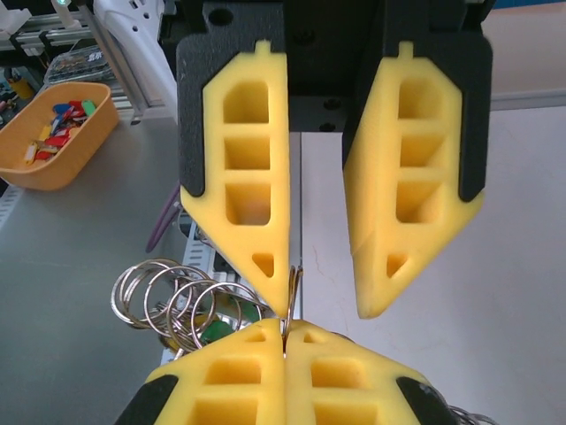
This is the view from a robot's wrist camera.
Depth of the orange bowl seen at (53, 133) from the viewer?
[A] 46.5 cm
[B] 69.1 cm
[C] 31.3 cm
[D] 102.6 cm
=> B
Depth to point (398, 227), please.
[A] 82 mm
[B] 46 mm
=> A
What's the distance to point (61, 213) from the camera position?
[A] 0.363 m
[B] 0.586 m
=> B
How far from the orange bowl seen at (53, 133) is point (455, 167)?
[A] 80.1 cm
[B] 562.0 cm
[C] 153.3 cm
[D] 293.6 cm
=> A
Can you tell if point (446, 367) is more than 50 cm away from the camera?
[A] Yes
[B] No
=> B
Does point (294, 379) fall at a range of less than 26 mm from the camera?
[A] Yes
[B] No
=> B
